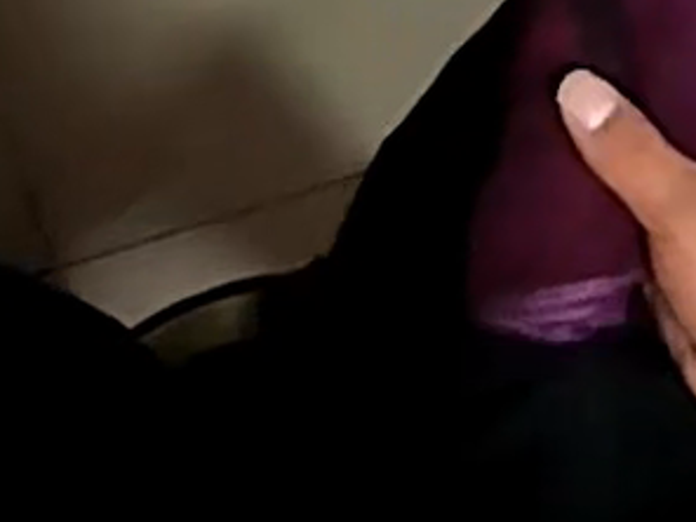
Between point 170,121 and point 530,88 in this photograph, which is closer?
point 530,88

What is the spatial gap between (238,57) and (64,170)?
0.523 ft

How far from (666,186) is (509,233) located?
60 millimetres

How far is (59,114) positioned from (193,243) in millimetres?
141

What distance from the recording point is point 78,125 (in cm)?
114.0

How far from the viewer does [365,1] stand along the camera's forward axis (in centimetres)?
111.8

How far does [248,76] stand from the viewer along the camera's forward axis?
1131 mm

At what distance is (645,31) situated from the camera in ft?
1.70

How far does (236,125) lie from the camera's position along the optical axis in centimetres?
113.9

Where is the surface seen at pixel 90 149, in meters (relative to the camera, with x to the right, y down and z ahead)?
(-0.195, -0.085, 1.144)

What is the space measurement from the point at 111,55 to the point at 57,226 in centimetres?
14.1

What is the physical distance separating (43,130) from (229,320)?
513 mm

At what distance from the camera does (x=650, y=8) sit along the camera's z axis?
518 millimetres

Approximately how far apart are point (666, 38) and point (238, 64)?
2.114ft

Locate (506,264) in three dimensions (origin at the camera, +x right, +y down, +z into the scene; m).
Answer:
(0.057, 0.001, 0.542)

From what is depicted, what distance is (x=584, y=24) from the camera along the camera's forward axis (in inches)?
20.59

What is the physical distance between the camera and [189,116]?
1138mm

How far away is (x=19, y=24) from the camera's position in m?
1.11

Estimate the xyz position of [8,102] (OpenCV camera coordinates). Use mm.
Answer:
(-255, -119, 1134)

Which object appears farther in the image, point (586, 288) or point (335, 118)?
point (335, 118)
